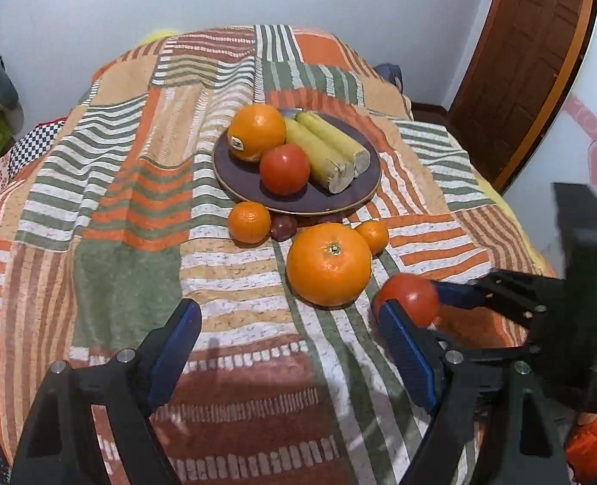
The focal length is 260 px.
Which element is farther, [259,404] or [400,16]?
[400,16]

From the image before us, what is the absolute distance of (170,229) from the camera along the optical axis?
22.3cm

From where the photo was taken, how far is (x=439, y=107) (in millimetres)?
1808

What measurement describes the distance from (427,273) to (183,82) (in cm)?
44.0

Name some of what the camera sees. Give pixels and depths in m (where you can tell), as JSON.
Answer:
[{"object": "wooden door", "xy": [521, 67]}, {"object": "held tomato", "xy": [407, 298], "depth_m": 0.161}, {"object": "striped cloth", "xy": [118, 221], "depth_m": 0.201}]

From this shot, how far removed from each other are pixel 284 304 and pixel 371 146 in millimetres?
224

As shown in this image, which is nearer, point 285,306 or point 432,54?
point 285,306

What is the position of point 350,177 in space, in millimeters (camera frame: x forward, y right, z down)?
(262, 53, -66)

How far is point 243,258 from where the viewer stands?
214 mm

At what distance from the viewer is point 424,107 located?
1.777 metres

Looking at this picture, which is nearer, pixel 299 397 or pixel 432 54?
pixel 299 397

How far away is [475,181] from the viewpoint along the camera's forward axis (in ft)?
1.140

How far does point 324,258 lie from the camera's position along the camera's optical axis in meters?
0.174

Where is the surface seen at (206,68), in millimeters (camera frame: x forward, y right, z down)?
(376, -163, -310)

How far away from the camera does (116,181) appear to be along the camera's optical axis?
0.768ft

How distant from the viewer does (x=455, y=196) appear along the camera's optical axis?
0.299 m

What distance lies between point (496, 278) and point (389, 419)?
0.130 meters

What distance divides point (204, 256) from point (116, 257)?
8.0 cm
